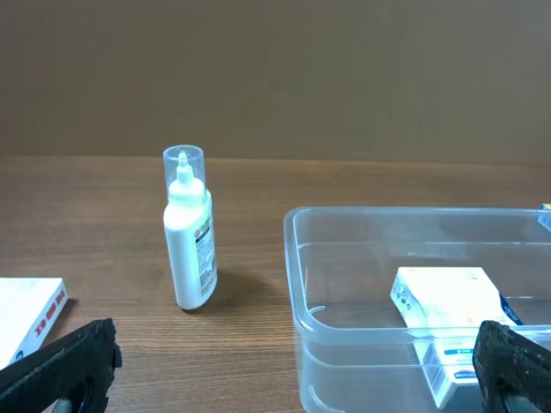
Moving the small white bottle at pixel <188, 211> away from the photo's centre by pulling: which side is the puller on, right or left? Format: JSON
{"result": "left"}
Seen through the back of a slide of this image, which side holds the small white bottle at pixel <188, 211>, right or left? Format: JSON
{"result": "right"}
